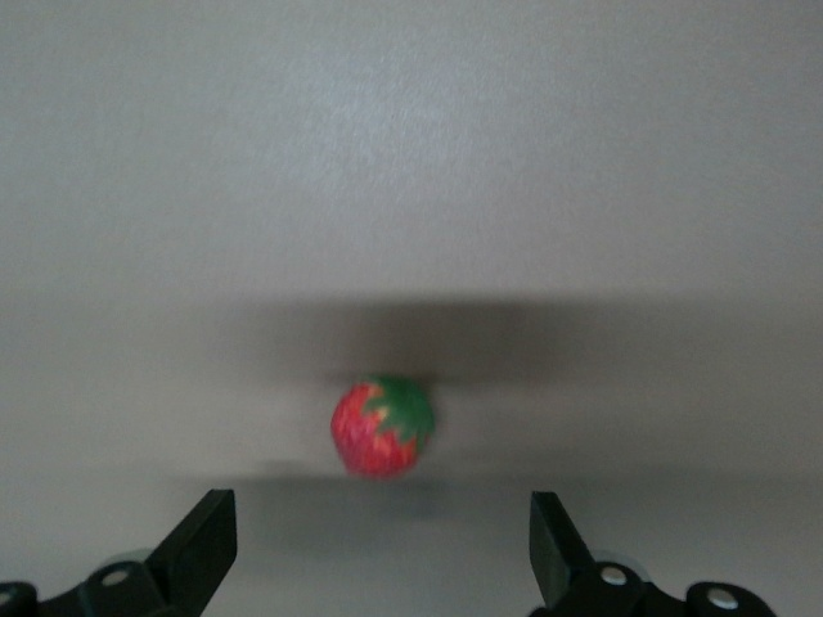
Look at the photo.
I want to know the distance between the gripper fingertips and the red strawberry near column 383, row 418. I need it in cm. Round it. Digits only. 3
